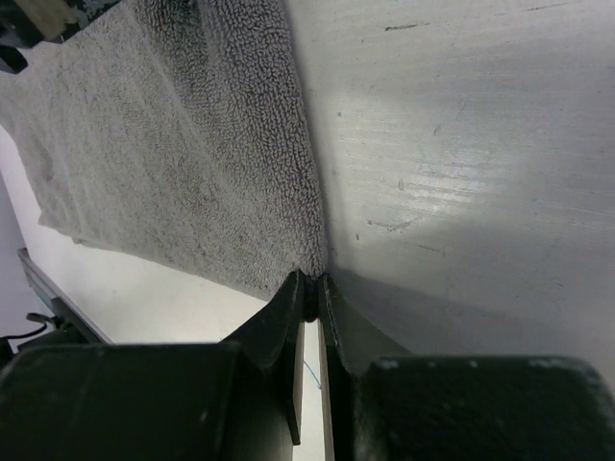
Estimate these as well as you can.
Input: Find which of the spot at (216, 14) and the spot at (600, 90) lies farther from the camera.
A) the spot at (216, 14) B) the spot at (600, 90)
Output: A) the spot at (216, 14)
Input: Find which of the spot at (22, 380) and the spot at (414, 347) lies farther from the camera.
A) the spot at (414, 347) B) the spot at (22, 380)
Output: A) the spot at (414, 347)
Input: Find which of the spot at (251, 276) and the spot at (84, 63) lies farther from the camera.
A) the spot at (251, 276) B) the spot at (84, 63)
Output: B) the spot at (84, 63)
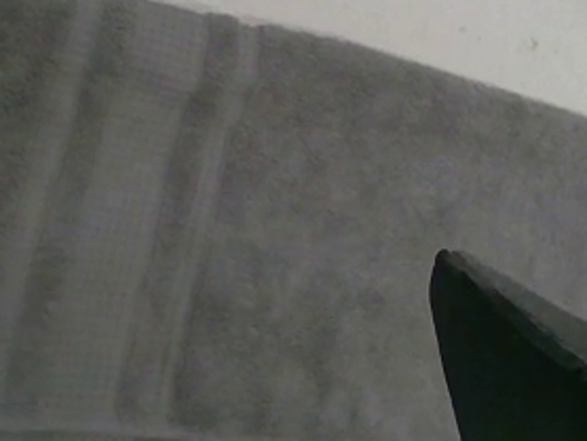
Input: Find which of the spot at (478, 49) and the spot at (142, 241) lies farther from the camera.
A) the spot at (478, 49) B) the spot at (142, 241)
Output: A) the spot at (478, 49)
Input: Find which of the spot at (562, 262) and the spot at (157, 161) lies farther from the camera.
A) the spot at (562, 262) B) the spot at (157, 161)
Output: A) the spot at (562, 262)
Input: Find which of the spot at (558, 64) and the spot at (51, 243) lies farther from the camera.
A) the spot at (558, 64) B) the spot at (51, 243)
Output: A) the spot at (558, 64)
